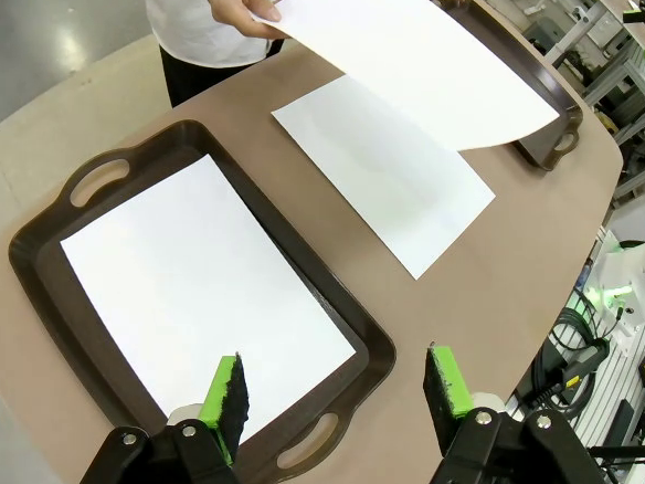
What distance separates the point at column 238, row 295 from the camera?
Roughly 430 mm from the viewpoint.
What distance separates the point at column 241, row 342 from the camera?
Roughly 415 mm from the viewpoint.
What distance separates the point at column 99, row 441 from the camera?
Roughly 342 mm from the viewpoint.
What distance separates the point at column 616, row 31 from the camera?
Roughly 2683 mm from the viewpoint.
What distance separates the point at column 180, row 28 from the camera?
Roughly 570 mm from the viewpoint.
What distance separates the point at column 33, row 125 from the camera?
Roughly 1266 mm from the viewpoint.
